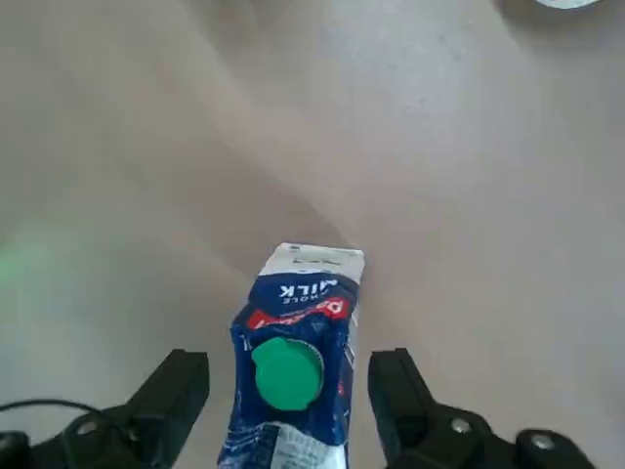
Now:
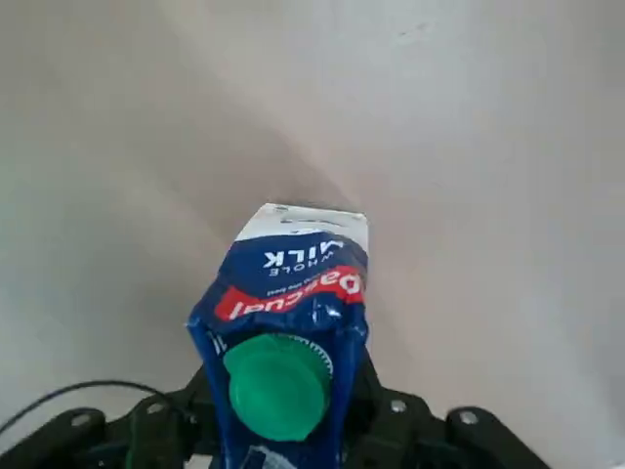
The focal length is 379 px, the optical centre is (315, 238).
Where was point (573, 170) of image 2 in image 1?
[571, 212]
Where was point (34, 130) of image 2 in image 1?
[113, 197]
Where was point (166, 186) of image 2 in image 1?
[218, 238]
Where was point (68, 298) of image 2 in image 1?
[136, 334]
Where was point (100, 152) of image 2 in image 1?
[164, 213]
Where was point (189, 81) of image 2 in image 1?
[237, 153]
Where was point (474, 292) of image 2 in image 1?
[490, 322]
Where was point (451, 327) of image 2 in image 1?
[471, 355]
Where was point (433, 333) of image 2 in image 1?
[454, 360]
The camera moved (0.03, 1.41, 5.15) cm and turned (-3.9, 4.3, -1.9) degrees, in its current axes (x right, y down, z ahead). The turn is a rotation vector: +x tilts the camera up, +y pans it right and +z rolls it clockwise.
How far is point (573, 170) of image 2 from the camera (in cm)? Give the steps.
Same point in image 1: (571, 212)
Lens distortion: small
Corrected for the turn = (571, 212) rotated by (3.9, -4.3, 1.9) degrees = (534, 195)
Disparity in x = 534 - 573 = -39 px
Pixels from centre = 534 - 315 = 219 px
Depth = (focal length · move right - pixels from centre · move ahead) / disparity = (379 · 0.03 - 219 · 5.15) / (-39) = (11.37 - 1127.85) / (-39) = -1116.48 / (-39) = 28.6 cm
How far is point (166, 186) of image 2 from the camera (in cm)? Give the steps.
Same point in image 1: (218, 238)
Lens distortion: small
Corrected for the turn = (218, 238) rotated by (3.9, -4.3, 1.9) degrees = (187, 208)
Disparity in y = 208 - 186 = 22 px
Pixels from centre = 208 - 238 = -30 px
Depth = (focal length · move down - pixels from centre · move ahead) / disparity = (379 · 1.41 - (-30) · 5.15) / 22 = (534.39 - (-154.5)) / 22 = 688.89 / 22 = 31.3 cm
